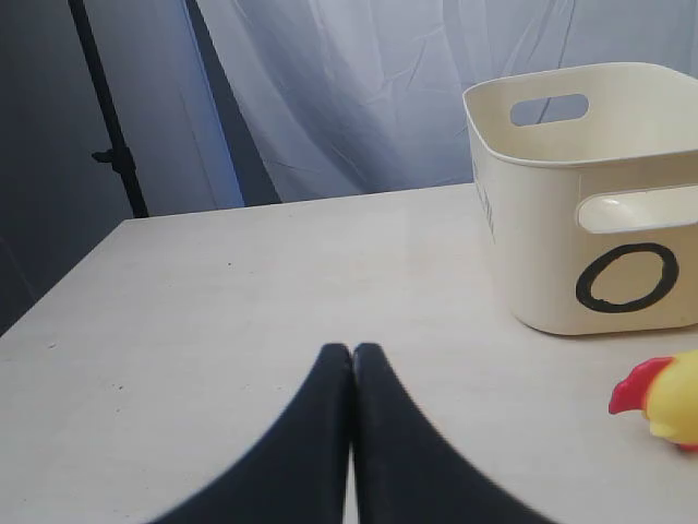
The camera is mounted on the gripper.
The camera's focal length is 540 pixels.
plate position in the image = plate not found
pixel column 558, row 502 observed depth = 29 centimetres
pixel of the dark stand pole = column 104, row 110
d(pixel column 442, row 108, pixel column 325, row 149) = 22 centimetres
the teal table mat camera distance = no teal table mat in view
